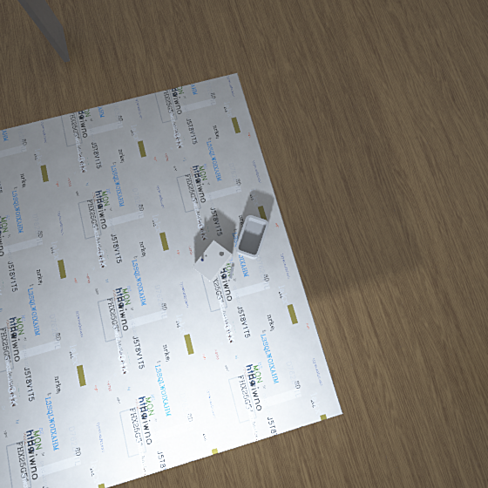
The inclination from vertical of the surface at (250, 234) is 90 deg.
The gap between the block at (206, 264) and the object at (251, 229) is 0.6 inches.
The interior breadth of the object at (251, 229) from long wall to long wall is 2.0 inches.
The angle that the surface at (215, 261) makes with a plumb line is 90 deg.
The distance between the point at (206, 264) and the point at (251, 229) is 6.2 inches.
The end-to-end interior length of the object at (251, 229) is 3.5 inches.
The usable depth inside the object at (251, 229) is 1.3 inches.
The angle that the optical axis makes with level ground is 80 deg.
